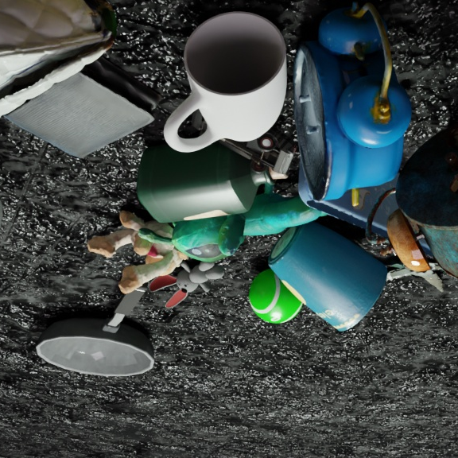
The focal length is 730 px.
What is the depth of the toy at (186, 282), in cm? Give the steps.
Endpoints: (152, 291), (214, 263)
Physical size ≈ 8.4 cm
Apparent size = sqrt((214 - 152)^2 + (291 - 263)^2) = 68 px
Distance = focal length * physical size / apparent size = 730 * 8.4 / 68 = 90.2 cm
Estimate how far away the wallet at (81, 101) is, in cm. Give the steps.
Endpoints: (5, 117), (158, 97)
Physical size ≈ 13.1 cm
Apparent size = sqrt((158 - 5)^2 + (117 - 97)^2) = 154 px
Distance = focal length * physical size / apparent size = 730 * 13.1 / 154 = 62.1 cm
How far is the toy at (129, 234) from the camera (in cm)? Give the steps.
Endpoints: (119, 289), (174, 246)
Physical size ≈ 7.6 cm
Apparent size = sqrt((174 - 119)^2 + (289 - 246)^2) = 70 px
Distance = focal length * physical size / apparent size = 730 * 7.6 / 70 = 79.3 cm
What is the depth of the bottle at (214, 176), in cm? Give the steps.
Endpoints: (136, 184), (286, 177)
Physical size ≈ 13.5 cm
Apparent size = sqrt((286 - 136)^2 + (184 - 177)^2) = 150 px
Distance = focal length * physical size / apparent size = 730 * 13.5 / 150 = 65.7 cm
